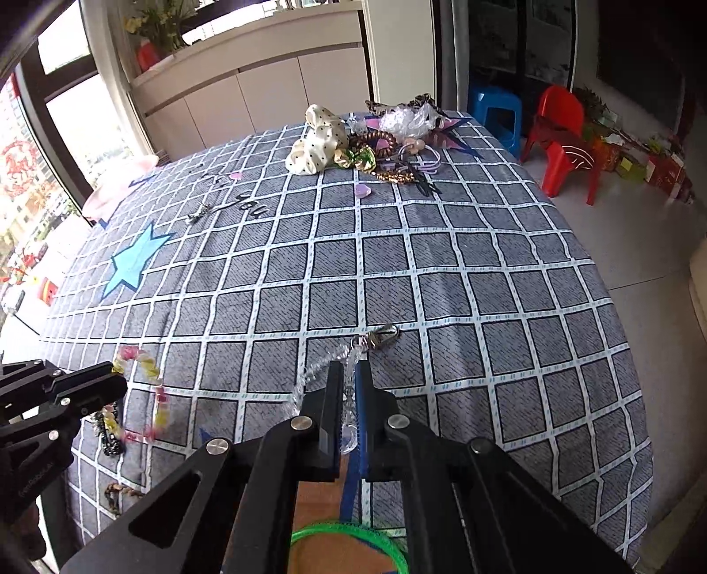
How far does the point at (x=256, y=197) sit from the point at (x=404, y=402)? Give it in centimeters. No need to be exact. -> 26 cm
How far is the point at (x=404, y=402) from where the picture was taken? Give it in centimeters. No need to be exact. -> 15 cm
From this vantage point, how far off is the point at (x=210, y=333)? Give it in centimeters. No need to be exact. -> 19 cm
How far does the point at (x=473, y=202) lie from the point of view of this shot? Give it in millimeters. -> 234 mm
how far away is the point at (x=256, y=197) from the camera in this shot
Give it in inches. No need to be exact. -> 11 in
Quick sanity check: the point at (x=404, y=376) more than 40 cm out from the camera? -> no
